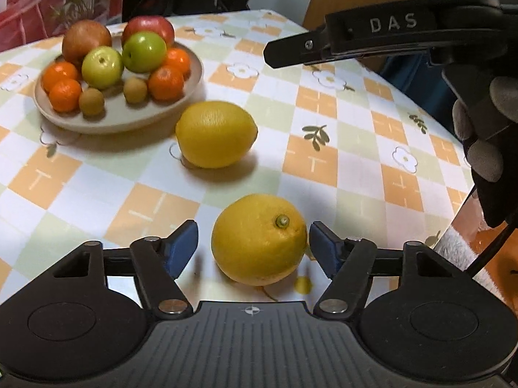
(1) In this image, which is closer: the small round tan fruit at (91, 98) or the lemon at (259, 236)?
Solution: The lemon
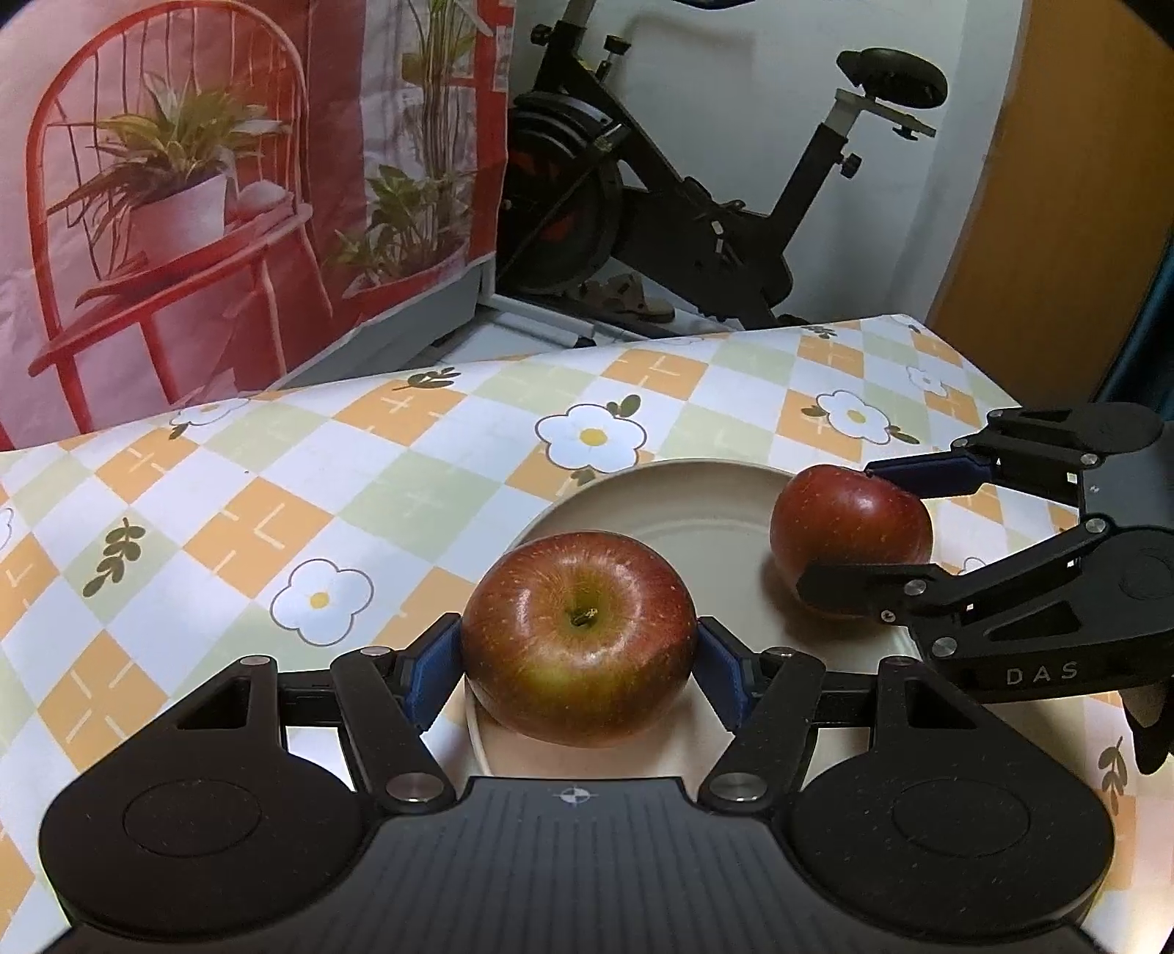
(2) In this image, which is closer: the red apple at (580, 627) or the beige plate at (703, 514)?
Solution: The red apple
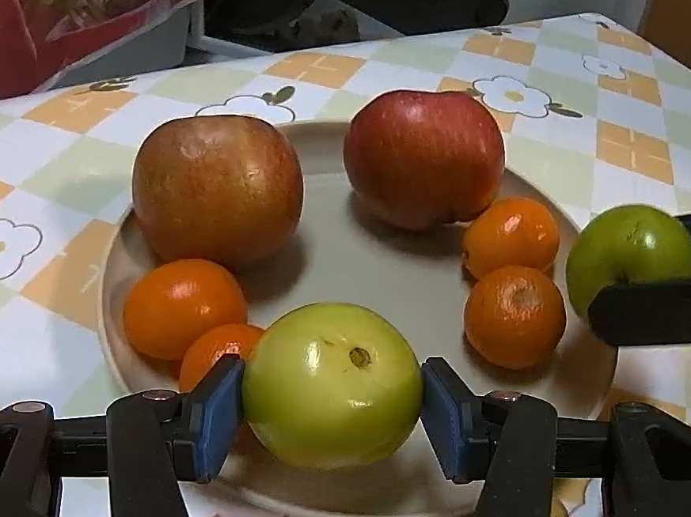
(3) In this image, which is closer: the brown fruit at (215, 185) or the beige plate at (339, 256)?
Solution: The brown fruit
